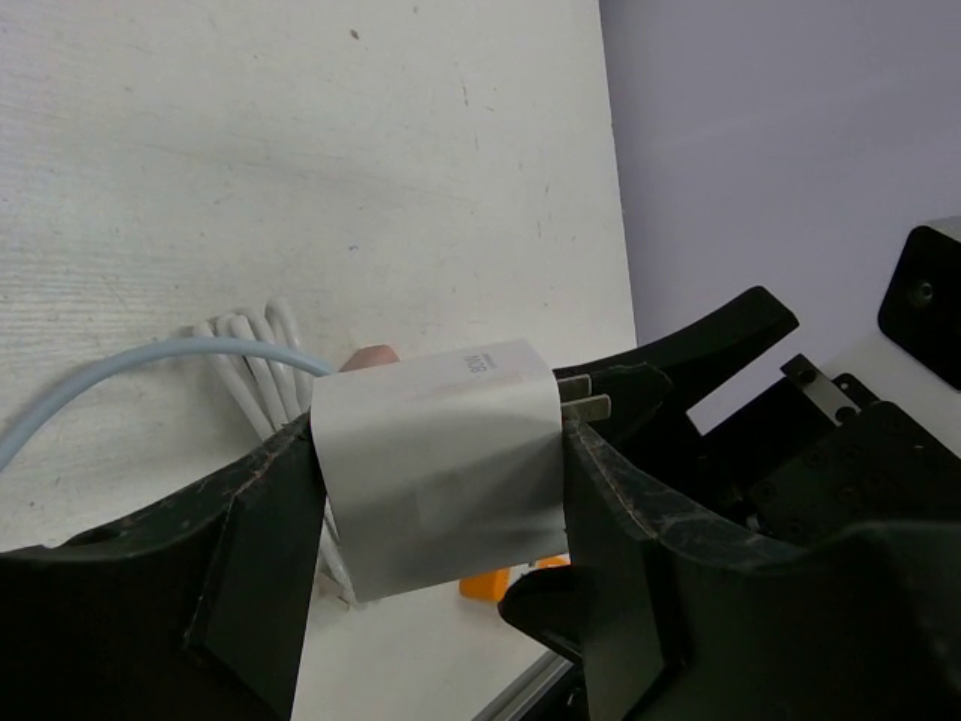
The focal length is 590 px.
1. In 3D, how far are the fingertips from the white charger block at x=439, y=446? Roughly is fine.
2 cm
